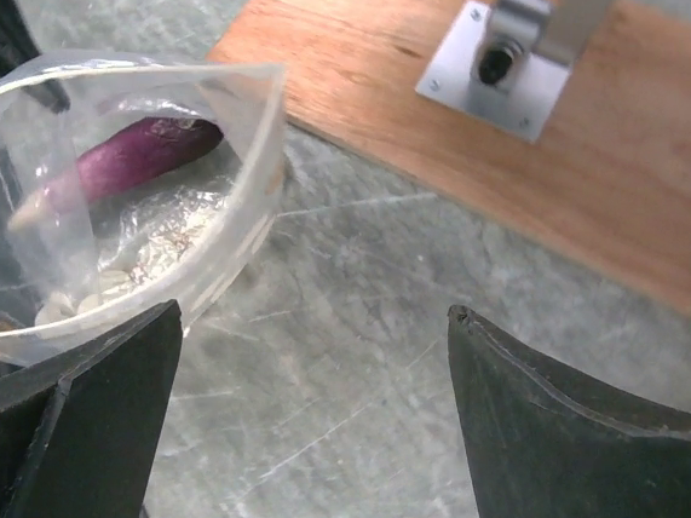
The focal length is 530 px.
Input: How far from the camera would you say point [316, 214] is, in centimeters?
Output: 40.2 cm
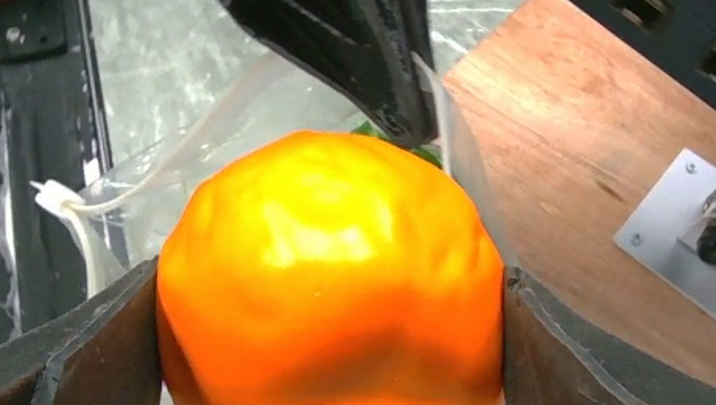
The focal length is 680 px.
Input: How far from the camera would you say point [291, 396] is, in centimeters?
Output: 11.7 cm
